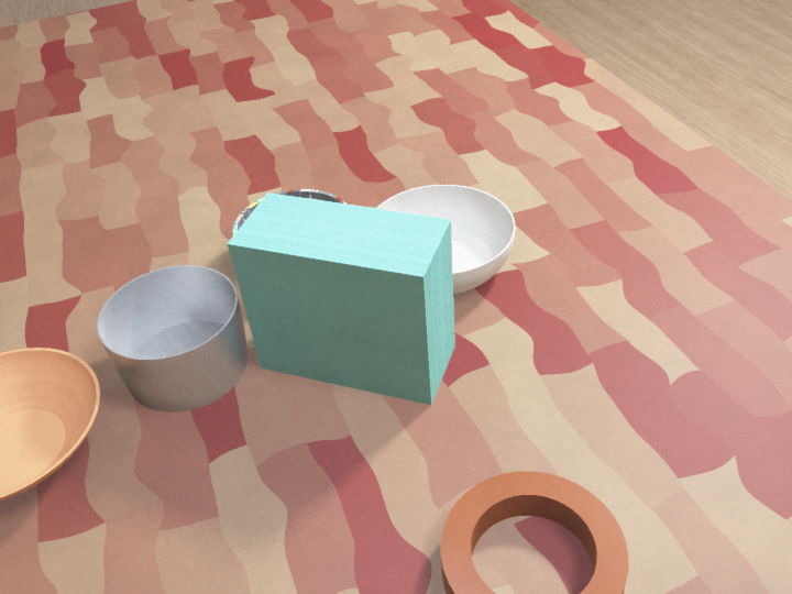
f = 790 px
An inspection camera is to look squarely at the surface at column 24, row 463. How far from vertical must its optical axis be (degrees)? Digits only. 0
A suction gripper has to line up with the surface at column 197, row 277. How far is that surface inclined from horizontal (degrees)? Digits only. 88
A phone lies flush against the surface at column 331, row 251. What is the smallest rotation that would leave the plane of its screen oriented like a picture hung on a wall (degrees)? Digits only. 90
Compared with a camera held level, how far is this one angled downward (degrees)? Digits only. 42
